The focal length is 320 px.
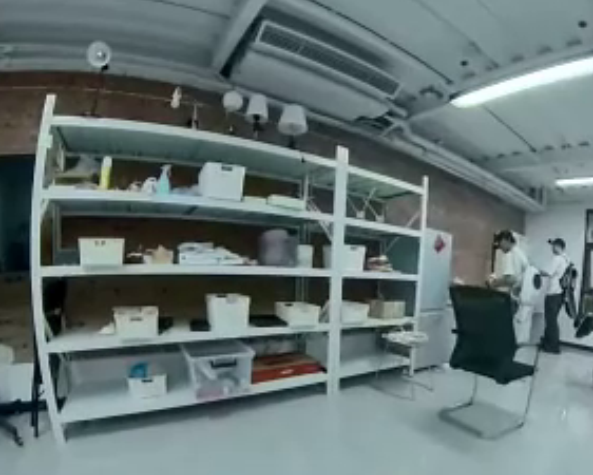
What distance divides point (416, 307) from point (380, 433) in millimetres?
1544

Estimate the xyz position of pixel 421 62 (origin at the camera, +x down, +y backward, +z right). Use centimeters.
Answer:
(-163.8, -274.7, 104.3)

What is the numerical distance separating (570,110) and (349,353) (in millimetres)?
3594

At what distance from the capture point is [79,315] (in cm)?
217.6

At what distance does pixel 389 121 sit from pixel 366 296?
1890 mm

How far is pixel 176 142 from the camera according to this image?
2224 millimetres

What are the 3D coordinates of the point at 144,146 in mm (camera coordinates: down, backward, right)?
(-669, -2279, -1064)

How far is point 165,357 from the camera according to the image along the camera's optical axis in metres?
2.421

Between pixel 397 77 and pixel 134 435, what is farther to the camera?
pixel 397 77

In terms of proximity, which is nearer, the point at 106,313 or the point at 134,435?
the point at 134,435

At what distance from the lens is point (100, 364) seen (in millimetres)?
2196

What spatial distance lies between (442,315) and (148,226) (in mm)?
3001

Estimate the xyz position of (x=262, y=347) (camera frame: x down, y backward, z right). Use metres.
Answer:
(0.987, -2.824, -0.331)

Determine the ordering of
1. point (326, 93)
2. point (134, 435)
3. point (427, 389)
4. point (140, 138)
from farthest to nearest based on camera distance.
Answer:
point (326, 93)
point (427, 389)
point (140, 138)
point (134, 435)

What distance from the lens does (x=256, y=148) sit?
2.319 meters

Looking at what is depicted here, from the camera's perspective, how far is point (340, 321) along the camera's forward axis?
2516mm

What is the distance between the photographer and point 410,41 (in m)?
2.504

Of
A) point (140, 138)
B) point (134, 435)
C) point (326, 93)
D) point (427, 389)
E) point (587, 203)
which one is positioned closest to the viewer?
point (134, 435)

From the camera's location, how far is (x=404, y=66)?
9.357 feet

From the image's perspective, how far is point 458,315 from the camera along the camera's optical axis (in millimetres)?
2005

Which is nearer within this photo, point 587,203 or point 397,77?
point 397,77

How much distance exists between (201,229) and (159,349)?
3.389 ft

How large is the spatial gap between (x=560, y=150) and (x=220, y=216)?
4247 mm
